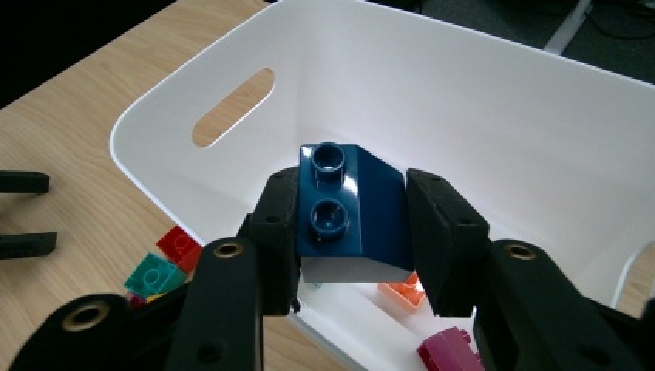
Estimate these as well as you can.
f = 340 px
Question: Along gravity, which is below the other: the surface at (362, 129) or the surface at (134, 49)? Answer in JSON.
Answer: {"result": "surface at (134, 49)"}

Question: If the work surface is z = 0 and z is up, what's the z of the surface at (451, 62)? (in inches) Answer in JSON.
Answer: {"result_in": 5.0}

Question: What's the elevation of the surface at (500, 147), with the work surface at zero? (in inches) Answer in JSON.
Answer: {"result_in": 3.2}

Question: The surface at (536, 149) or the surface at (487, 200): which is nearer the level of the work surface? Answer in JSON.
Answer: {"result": "surface at (487, 200)"}

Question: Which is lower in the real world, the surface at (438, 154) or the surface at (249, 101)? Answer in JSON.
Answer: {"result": "surface at (249, 101)"}

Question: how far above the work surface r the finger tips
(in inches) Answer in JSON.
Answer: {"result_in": 6.7}

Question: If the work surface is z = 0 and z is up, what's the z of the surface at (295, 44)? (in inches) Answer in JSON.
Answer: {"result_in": 4.6}

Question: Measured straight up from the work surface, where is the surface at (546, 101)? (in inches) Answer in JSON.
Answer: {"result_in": 4.9}

